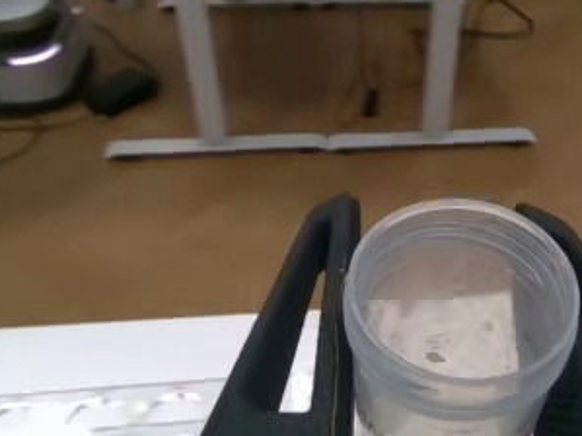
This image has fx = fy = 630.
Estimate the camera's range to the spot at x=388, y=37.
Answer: 2.27 m.
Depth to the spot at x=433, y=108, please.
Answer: 1.68 m.
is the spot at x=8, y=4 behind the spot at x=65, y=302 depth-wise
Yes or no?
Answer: Yes.
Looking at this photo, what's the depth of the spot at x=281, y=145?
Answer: 1.78 m.
